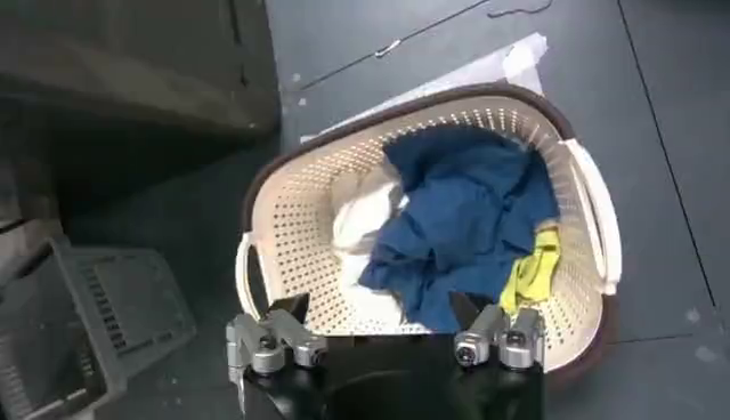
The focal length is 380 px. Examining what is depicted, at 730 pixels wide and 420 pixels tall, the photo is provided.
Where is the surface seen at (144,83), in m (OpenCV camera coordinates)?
(-0.205, -0.121, 0.346)

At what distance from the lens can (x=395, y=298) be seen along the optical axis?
457 mm

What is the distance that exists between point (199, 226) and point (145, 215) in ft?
0.404

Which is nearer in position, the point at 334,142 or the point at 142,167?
the point at 334,142

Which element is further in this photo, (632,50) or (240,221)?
(240,221)

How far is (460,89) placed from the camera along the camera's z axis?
0.930 ft

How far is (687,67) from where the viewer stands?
1.141ft

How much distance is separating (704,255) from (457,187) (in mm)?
242

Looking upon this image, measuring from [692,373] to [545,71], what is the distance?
0.332m

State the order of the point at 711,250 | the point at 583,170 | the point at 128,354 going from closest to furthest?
the point at 583,170 → the point at 711,250 → the point at 128,354

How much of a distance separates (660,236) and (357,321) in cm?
34.0

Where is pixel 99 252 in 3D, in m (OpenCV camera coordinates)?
(-0.373, 0.053, 0.523)

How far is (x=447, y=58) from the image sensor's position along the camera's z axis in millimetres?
432

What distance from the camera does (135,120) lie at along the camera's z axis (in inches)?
14.44

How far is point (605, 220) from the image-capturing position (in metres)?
0.248

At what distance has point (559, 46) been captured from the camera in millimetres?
387

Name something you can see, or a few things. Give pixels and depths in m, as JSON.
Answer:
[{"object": "cream laundry basket", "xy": [592, 217], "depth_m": 0.263}]

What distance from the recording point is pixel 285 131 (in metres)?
0.524
